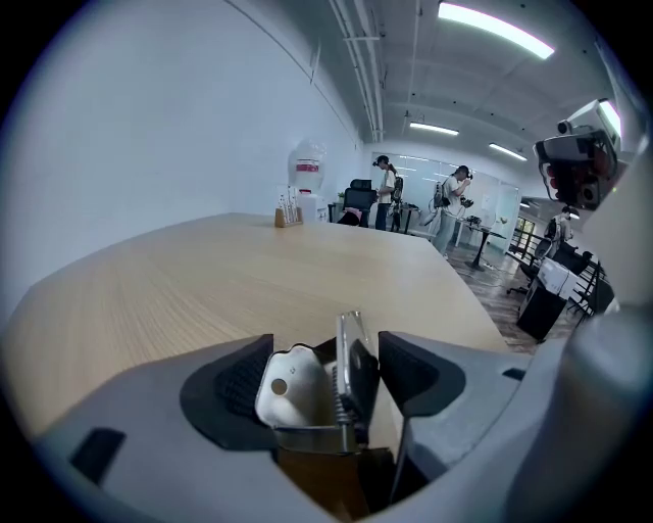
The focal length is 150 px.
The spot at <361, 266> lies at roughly 0.27 m from the camera.
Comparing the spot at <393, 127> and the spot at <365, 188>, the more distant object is the spot at <393, 127>.
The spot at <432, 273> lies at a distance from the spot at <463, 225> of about 5.32 m.
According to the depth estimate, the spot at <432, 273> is 0.27 m from the camera.
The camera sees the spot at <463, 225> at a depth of 3.75 m.
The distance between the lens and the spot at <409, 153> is 3.92 m.
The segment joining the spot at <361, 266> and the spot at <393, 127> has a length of 5.71 m.
